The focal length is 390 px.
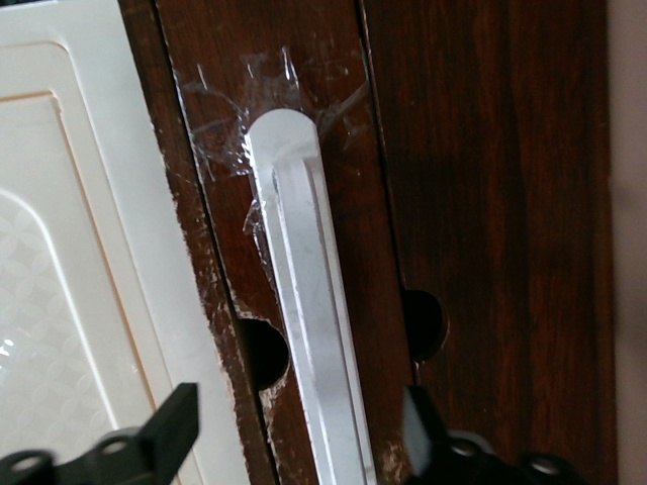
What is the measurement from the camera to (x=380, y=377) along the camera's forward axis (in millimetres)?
207

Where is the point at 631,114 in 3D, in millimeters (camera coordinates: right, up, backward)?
(140, 61, -180)

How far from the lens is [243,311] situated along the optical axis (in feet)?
0.632

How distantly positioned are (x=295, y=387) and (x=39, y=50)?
19.6cm

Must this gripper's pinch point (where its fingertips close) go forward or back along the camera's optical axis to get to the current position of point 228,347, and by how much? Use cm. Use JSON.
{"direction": "forward", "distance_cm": 3.5}

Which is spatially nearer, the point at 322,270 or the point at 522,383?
the point at 322,270

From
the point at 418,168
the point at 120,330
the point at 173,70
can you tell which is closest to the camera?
the point at 173,70

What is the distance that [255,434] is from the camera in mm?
211

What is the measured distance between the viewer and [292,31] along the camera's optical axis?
166 millimetres

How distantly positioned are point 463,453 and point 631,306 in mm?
160

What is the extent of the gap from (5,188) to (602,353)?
31.9 centimetres

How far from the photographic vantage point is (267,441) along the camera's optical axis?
8.35 inches

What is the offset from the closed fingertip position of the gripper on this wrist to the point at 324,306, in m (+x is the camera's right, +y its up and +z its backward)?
(0.011, 0.025, -0.019)

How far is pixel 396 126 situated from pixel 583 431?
0.686 ft

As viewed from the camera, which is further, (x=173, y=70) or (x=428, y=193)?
(x=428, y=193)

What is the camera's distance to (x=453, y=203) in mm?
191

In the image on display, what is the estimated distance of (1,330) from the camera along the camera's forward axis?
0.199 meters

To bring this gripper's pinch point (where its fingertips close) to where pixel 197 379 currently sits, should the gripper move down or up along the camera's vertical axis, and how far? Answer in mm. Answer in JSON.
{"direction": "down", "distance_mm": 21}

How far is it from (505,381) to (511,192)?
0.104 meters

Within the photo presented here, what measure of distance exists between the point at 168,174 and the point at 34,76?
7.3cm

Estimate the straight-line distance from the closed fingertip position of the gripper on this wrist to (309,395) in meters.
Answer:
0.040

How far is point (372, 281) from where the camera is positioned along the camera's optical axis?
195mm

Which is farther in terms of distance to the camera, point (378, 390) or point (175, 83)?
point (378, 390)

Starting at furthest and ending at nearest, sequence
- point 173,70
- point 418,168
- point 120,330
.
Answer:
1. point 120,330
2. point 418,168
3. point 173,70

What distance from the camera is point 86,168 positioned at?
0.610 feet

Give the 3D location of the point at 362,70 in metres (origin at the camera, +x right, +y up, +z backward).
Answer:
(0.016, 0.079, -0.173)

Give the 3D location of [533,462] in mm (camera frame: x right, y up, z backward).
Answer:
(52, -54, -97)
